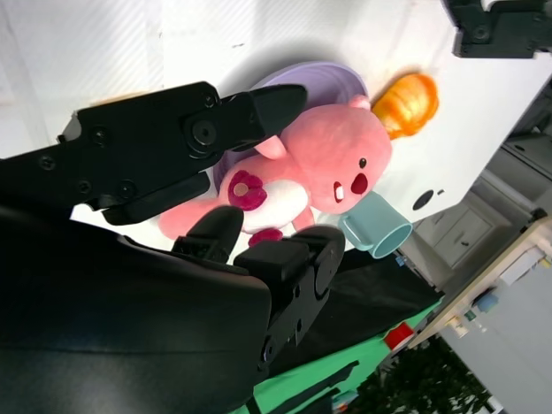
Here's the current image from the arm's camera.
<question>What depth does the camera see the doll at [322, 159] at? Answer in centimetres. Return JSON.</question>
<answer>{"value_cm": 31.6}</answer>
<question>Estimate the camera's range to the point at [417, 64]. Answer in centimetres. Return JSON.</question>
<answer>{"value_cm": 42.2}</answer>
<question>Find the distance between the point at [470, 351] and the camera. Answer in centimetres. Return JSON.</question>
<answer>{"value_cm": 241.6}</answer>
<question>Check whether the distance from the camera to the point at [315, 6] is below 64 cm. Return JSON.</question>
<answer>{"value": true}</answer>
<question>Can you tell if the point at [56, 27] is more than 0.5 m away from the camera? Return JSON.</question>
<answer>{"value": false}</answer>
